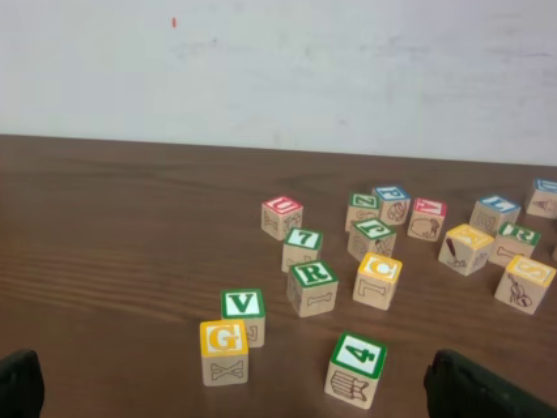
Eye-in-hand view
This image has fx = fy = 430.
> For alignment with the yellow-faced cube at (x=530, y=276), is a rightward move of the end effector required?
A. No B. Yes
B
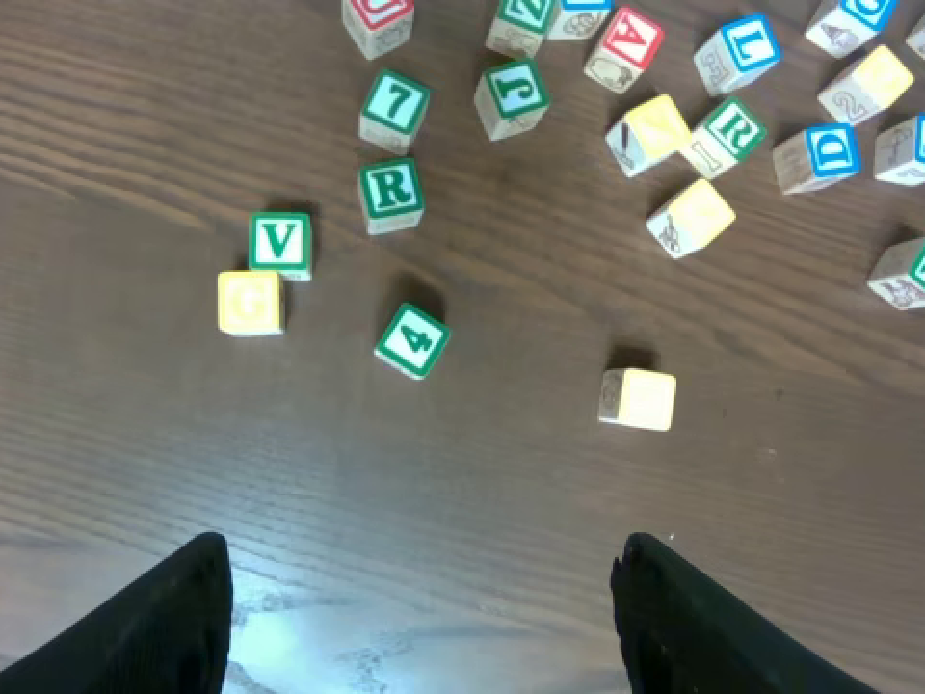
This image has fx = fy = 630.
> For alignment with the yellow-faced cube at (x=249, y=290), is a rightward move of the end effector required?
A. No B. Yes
A
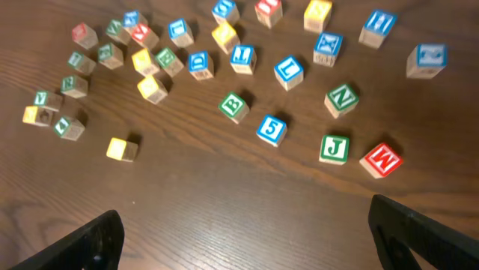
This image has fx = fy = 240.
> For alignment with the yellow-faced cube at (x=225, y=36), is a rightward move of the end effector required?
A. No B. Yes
A
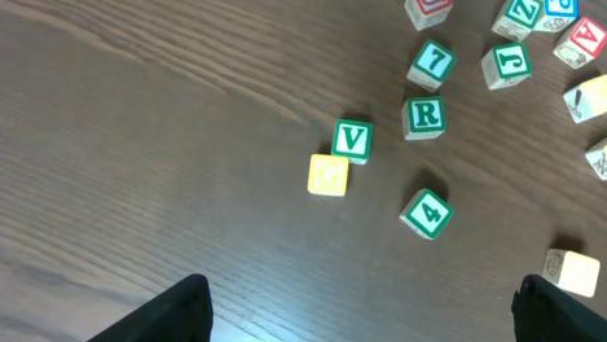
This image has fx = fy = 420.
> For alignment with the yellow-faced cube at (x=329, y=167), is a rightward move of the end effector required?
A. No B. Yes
A
